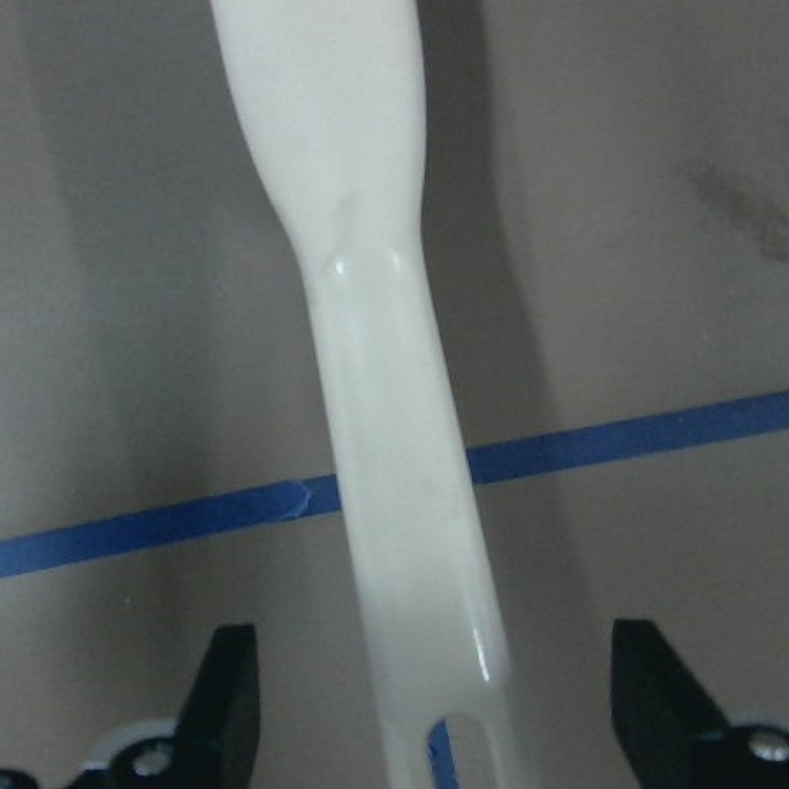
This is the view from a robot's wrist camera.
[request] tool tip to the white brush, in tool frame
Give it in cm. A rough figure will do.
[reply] Left: 2cm, up: 12cm and back: 0cm
